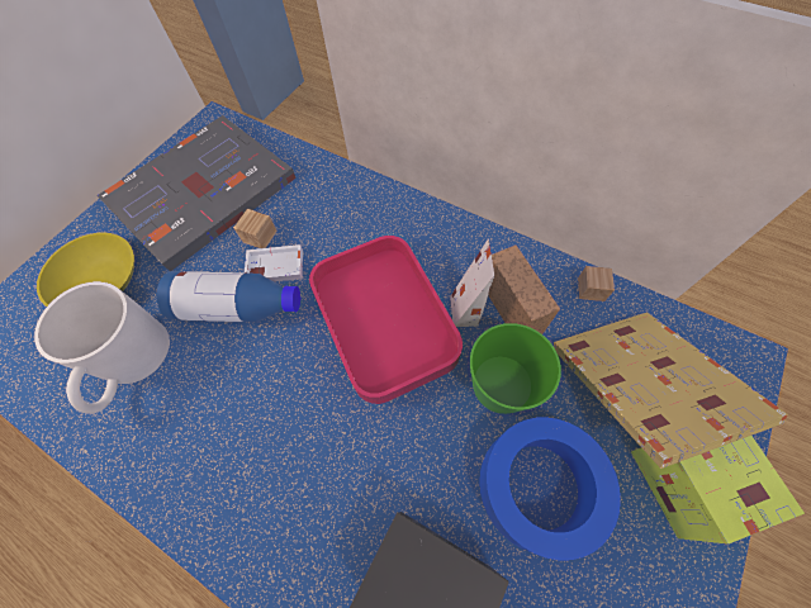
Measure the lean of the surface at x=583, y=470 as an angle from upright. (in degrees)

1°

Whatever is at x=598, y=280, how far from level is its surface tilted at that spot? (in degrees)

1°

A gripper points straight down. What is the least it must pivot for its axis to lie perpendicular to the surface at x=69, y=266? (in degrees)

47°

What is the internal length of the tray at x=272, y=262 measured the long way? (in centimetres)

6.3 centimeters

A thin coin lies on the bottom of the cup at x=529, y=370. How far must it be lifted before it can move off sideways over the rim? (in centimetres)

6.5 centimeters

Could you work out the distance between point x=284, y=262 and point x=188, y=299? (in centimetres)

12.3 centimeters

